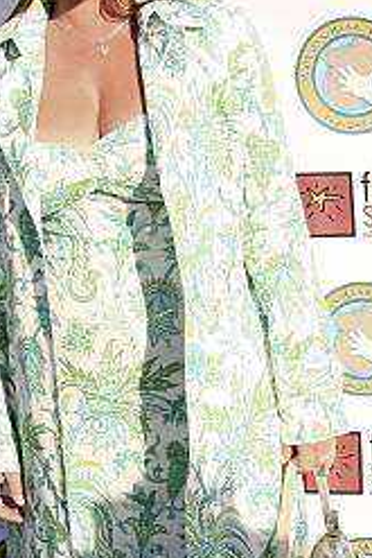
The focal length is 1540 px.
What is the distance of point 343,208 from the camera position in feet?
9.73

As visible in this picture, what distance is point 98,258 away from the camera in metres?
2.49

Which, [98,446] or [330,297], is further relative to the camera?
[330,297]

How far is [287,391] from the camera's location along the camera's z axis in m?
2.58

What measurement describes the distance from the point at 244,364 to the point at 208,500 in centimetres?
23

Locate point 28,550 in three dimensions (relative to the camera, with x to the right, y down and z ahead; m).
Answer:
(-0.28, 0.47, 2.66)

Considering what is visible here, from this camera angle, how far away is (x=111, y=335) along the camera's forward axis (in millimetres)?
2501

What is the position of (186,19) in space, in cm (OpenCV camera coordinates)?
(0, -41, 253)

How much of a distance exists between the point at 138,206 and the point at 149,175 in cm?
6

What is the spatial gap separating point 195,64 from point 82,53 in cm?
21

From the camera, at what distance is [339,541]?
8.64 ft

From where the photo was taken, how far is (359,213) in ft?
9.72

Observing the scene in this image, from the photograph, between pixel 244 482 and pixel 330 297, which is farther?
pixel 330 297

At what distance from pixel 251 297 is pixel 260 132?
0.89ft

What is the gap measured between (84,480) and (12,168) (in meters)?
0.52

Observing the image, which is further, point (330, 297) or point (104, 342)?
point (330, 297)

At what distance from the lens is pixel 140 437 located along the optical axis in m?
2.53

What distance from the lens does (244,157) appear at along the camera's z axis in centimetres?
255

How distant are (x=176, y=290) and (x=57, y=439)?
318 mm

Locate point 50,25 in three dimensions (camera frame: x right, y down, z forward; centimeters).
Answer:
(-23, -42, 262)

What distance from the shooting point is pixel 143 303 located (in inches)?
98.4
